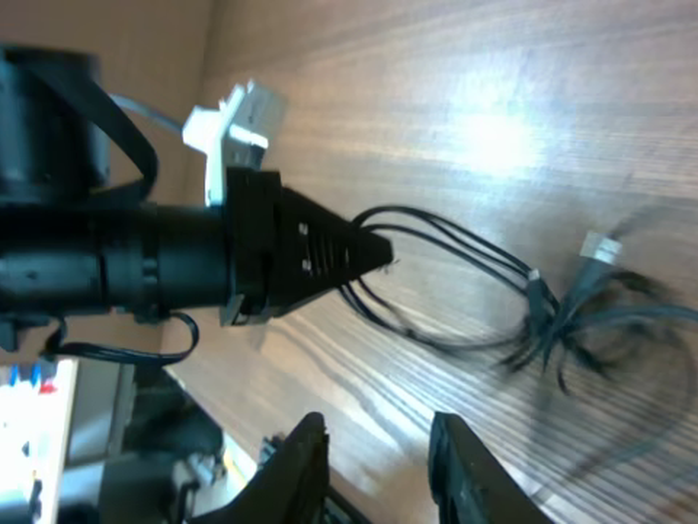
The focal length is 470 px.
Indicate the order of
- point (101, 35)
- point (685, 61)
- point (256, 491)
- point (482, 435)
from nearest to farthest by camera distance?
point (256, 491) < point (685, 61) < point (482, 435) < point (101, 35)

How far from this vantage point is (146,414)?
229.5 cm

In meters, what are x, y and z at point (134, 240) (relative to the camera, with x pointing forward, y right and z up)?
(0.226, -0.099, 0.010)

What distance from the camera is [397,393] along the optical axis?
44.8 centimetres

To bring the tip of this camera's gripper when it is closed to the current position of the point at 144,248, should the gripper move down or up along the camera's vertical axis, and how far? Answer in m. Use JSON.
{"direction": "up", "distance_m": 0.041}

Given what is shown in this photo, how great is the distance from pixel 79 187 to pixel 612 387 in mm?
330

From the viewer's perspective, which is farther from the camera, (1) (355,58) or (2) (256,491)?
(1) (355,58)

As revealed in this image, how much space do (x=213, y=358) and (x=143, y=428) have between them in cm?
181.9

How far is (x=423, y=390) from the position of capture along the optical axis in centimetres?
42.3

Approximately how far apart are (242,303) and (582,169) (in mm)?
252

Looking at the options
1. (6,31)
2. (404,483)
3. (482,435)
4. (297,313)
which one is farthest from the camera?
(6,31)

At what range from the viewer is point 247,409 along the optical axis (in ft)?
2.134

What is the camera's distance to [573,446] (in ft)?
1.050

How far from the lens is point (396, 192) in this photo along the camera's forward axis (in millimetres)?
464

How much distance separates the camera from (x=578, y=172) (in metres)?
0.329

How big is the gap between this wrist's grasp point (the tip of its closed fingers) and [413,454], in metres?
0.366

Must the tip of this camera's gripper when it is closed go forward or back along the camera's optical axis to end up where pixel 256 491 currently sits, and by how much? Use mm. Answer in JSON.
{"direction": "back", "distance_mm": 32}

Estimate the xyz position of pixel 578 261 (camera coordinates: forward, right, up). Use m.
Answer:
(0.325, 0.164, 0.001)

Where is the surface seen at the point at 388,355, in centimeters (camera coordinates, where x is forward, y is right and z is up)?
(45.9, 4.0, -9.1)

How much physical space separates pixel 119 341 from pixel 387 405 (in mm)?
580

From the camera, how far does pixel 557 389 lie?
331mm

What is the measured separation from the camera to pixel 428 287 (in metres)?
0.427

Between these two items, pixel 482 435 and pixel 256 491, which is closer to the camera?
pixel 256 491

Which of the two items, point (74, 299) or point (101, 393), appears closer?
point (74, 299)

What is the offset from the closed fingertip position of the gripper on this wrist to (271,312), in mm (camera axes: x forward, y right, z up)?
(167, -49, 7)

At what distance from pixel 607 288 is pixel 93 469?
261.7cm

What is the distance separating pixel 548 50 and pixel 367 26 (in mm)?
229
